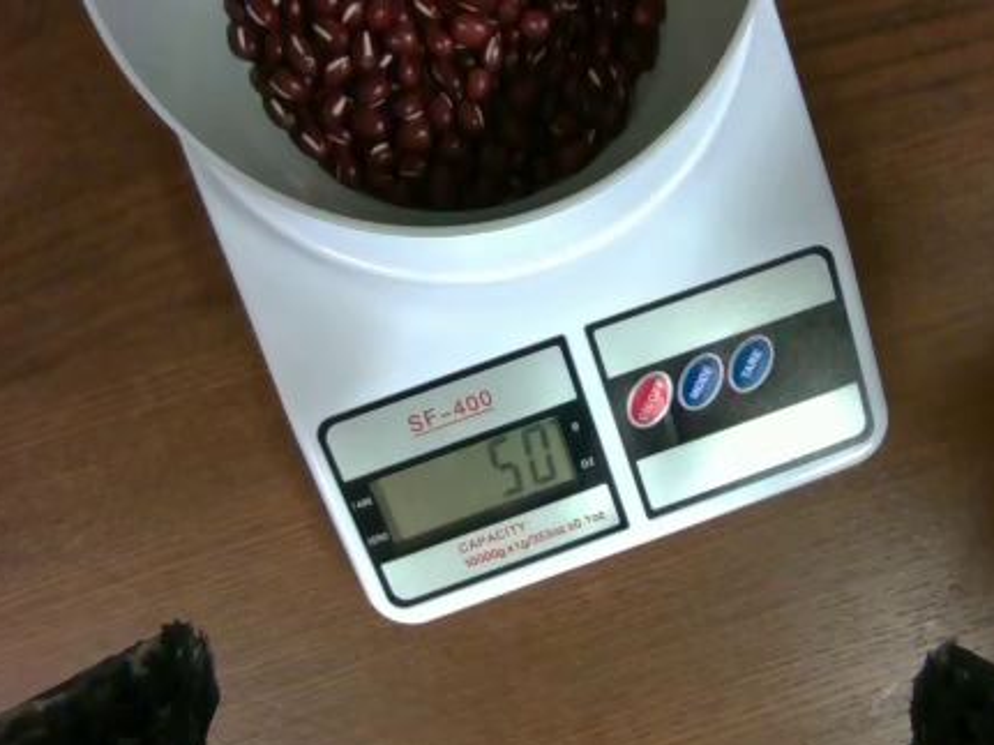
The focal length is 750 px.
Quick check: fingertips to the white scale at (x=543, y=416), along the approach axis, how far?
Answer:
Approximately 108 mm.
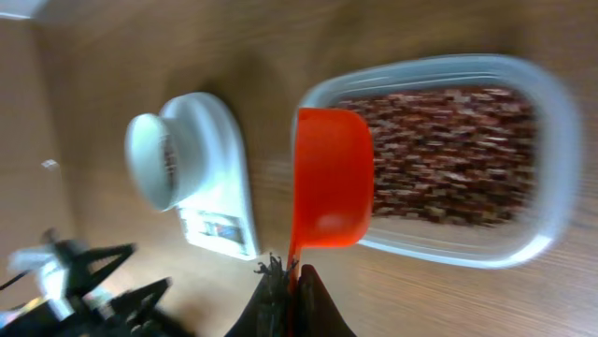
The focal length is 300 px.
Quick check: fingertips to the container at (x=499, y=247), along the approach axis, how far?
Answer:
Approximately 63 mm.
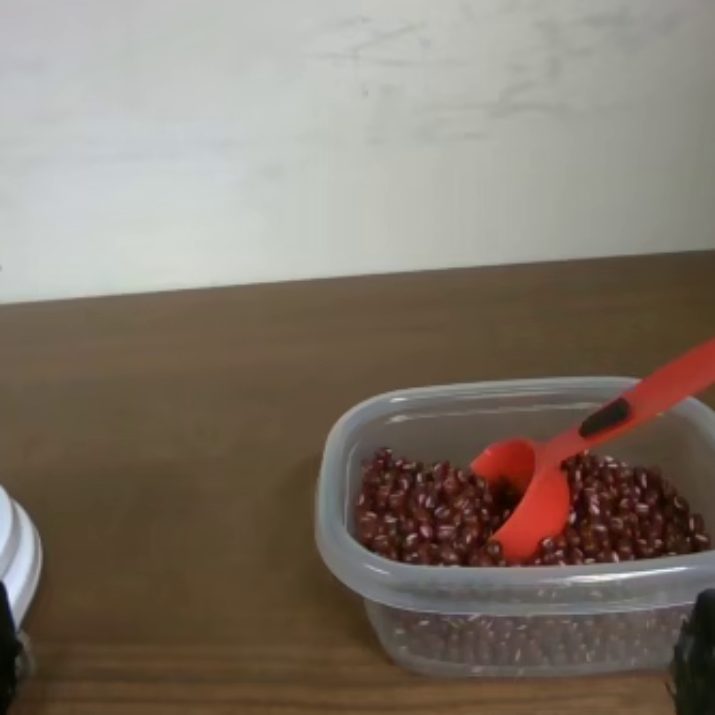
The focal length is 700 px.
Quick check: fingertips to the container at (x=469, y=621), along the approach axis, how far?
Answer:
Approximately 110 mm.
